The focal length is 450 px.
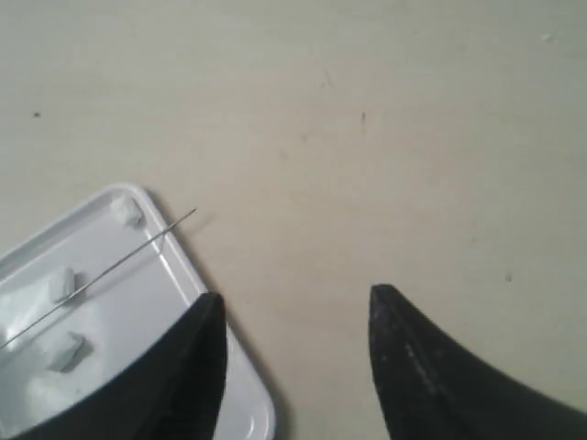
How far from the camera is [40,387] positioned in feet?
1.17

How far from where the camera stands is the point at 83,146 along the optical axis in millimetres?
463

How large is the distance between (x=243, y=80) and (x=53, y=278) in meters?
0.26

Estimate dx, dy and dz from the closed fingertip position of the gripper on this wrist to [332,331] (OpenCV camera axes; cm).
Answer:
(2.9, 6.7, 22.9)

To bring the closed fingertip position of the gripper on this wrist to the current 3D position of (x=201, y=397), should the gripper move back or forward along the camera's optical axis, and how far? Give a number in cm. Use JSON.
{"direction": "back", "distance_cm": 2.8}

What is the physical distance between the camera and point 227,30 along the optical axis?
0.51m

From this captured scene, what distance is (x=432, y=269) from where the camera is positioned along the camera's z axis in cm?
36.0

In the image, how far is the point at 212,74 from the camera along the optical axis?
0.48m

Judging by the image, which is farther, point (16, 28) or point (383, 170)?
point (16, 28)

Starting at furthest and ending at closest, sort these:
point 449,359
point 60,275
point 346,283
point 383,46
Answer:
point 383,46, point 60,275, point 346,283, point 449,359

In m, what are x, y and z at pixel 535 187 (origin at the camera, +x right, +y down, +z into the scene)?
(0.202, -0.011, 0.379)

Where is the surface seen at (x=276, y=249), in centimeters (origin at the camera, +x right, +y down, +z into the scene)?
(-1.3, 4.1, 38.6)

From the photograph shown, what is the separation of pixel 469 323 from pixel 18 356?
1.168 ft

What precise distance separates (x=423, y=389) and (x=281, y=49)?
455mm

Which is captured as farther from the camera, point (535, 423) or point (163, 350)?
point (163, 350)

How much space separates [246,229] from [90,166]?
178mm

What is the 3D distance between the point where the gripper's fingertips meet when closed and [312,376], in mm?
237

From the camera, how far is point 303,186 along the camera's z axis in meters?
0.41

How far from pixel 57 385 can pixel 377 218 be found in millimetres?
287

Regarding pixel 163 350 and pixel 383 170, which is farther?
pixel 383 170

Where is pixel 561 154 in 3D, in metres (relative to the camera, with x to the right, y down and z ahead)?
(0.229, -0.040, 0.388)

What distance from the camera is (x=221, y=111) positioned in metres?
0.46

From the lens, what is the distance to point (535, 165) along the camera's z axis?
15.24 inches

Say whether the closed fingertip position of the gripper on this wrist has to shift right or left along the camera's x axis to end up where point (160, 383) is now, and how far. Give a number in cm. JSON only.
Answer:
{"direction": "left", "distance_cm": 2.3}

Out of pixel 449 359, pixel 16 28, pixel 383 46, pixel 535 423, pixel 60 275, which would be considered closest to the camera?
pixel 535 423

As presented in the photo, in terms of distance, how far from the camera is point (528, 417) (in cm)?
6.1

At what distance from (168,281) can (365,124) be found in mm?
229
